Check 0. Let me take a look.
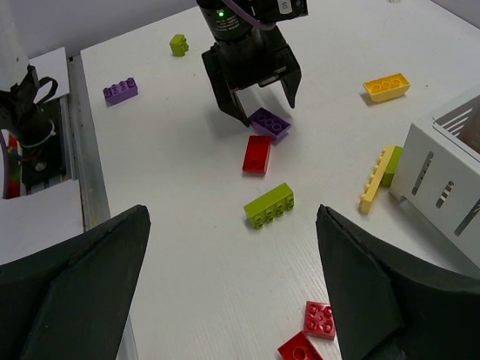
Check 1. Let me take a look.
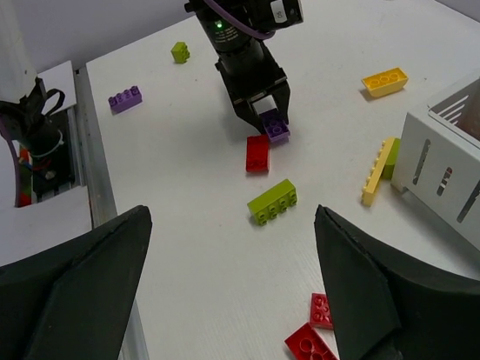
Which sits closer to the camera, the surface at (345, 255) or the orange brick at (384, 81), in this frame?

surface at (345, 255)

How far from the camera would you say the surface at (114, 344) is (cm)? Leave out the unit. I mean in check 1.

11.1

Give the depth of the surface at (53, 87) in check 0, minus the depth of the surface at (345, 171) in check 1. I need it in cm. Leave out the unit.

17.2

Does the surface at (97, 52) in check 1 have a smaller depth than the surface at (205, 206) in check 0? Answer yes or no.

No.

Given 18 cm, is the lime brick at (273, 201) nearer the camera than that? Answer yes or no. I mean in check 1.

No.

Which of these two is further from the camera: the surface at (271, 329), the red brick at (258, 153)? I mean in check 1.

red brick at (258, 153)

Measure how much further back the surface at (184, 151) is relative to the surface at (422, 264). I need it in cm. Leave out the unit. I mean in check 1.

48.0

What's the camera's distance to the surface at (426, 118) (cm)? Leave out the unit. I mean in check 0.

33.6

